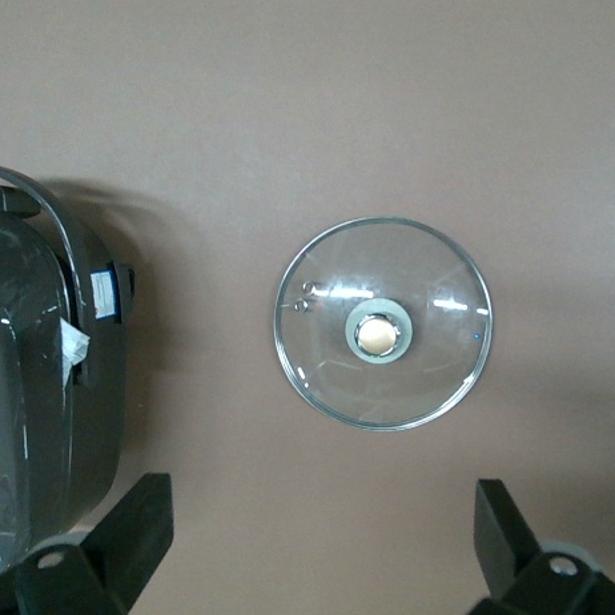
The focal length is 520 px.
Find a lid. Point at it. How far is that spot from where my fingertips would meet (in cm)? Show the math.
Where the fingertips would meet: at (324, 507), depth ≈ 16.4 cm
Lid: at (384, 322), depth ≈ 51.5 cm
Ahead = object depth − fingertip depth = 51.5 − 16.4 = 35.1 cm
Right of the fingertips ≈ 3.7 cm
Down from the fingertips ≈ -5.1 cm
Total distance = √(ahead² + right² + down²) = √(35.1² + 3.7² + (-5.1)²) = 35.7 cm
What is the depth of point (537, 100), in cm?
53.2
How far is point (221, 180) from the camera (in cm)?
56.8
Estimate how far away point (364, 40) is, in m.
0.538
